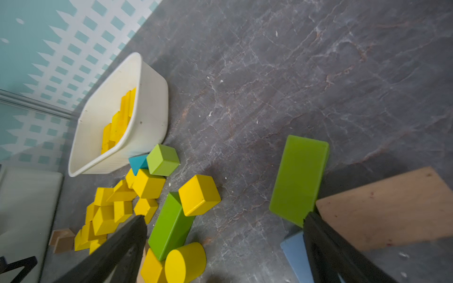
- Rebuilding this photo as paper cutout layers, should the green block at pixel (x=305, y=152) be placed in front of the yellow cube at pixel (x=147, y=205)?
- Yes
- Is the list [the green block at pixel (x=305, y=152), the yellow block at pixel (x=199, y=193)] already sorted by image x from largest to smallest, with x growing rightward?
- Yes
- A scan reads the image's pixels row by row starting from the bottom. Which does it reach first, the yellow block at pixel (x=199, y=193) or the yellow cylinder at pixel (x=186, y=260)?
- The yellow cylinder
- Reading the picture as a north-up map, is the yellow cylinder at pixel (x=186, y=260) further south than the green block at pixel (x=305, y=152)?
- Yes
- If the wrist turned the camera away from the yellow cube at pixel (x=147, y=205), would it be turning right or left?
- Right
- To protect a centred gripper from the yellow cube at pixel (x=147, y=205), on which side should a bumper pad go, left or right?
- Left
